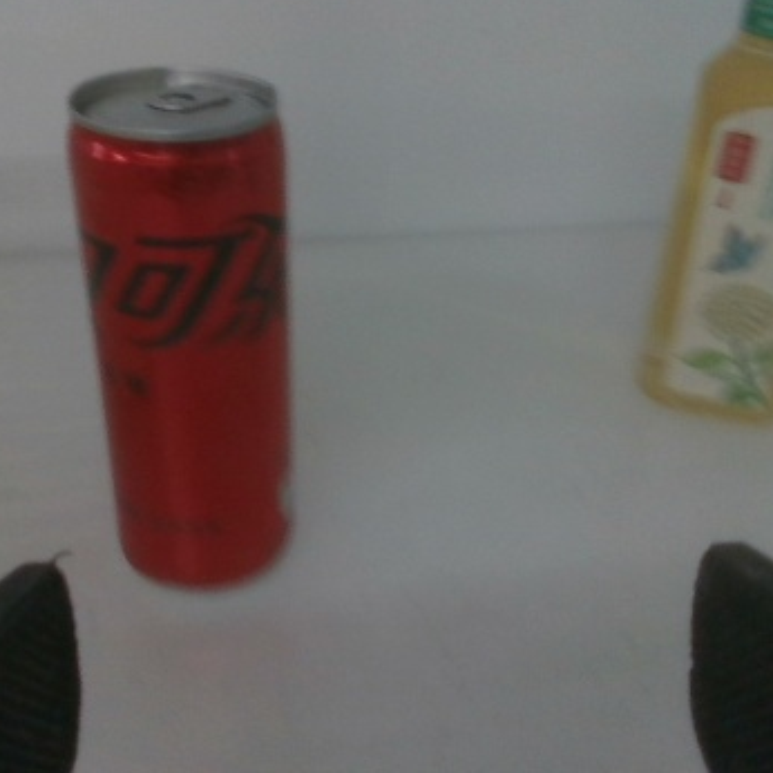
The gripper needs to line up with the tea bottle near (760, 213); what side-to-side move does that take, in cm? Digits only. Use signs: + is left.
Answer:
-14.7
how far is the can near (186, 327) off the gripper centerline, left or right, in cm? Digits only. Positive means left.
Answer:
4.5
